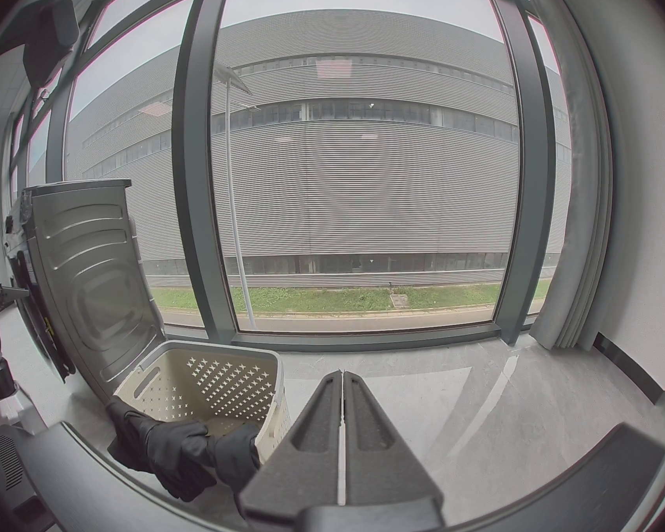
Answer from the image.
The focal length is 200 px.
closer to camera: the spot at pixel (228, 190) or the spot at pixel (357, 98)?
a) the spot at pixel (228, 190) b) the spot at pixel (357, 98)
-> b
How far from the camera would you say the spot at pixel (206, 267) is?
a) 15.9 cm b) 34.5 cm c) 75.2 cm
-> c
Of the two, the spot at pixel (173, 408) and the spot at pixel (432, 141), which one is farther back?
a) the spot at pixel (432, 141) b) the spot at pixel (173, 408)
-> a
Need depth of the spot at pixel (319, 111) from the camera.
a) 41.2 cm b) 65.5 cm
-> b
